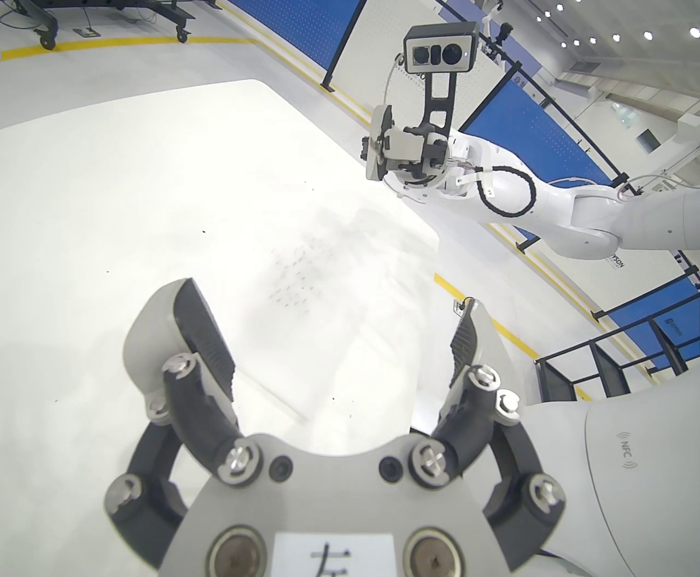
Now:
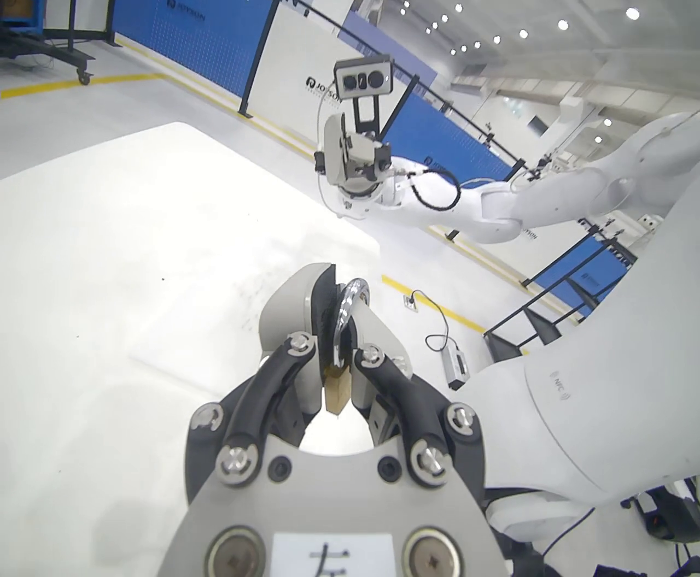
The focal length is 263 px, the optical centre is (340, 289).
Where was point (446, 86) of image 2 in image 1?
[550, 81]
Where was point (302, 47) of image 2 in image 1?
[397, 21]
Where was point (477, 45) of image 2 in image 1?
[592, 40]
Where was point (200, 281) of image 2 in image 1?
[240, 241]
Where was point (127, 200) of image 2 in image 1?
[186, 148]
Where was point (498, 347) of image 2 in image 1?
[549, 378]
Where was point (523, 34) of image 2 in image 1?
[647, 36]
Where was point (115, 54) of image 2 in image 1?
[214, 16]
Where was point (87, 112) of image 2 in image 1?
[181, 69]
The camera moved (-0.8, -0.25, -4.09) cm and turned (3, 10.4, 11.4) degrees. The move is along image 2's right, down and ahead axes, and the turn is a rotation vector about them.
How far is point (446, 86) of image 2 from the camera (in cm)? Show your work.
Match in image 1: (550, 81)
Lens distortion: too large to triangulate
Estimated depth ≈ 553.9 cm
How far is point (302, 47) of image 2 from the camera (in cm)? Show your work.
Match in image 1: (397, 21)
Lens distortion: too large to triangulate
Estimated depth ≈ 244.7 cm
